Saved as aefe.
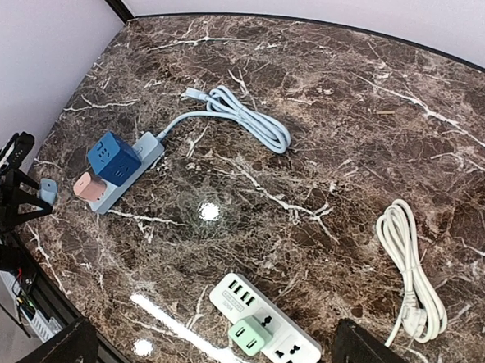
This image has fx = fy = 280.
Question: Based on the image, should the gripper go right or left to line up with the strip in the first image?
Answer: Left

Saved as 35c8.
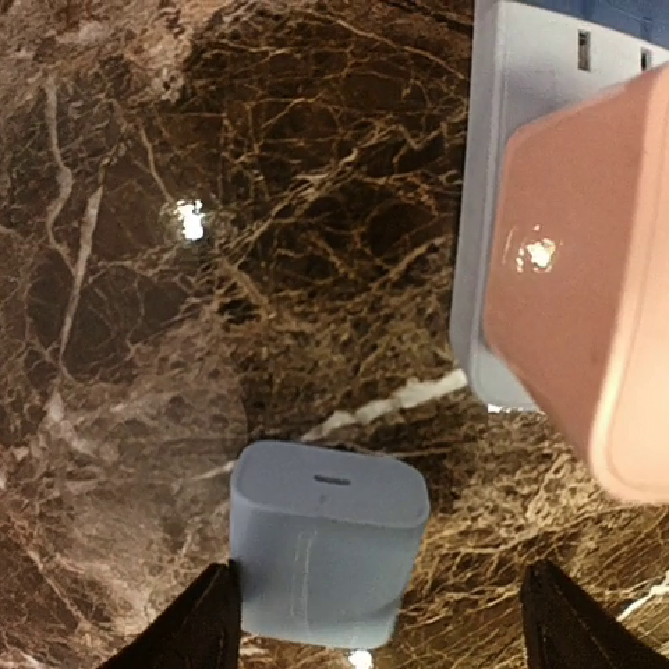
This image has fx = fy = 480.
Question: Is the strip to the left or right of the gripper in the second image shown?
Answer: Right

